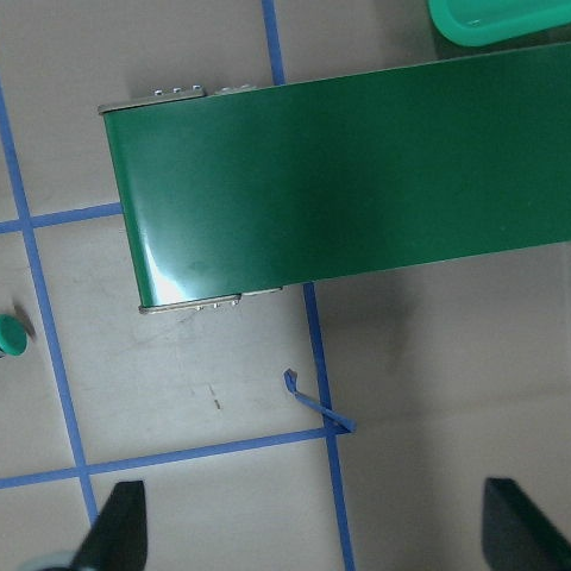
Does the green button located at [11, 338] lie on the left-hand or right-hand side of the gripper?
Options: left | right
left
Along the line the hand is pointing, how far ahead of the fingertips does the green button located at [11, 338] lie?
Options: 564 mm | 312 mm
312 mm
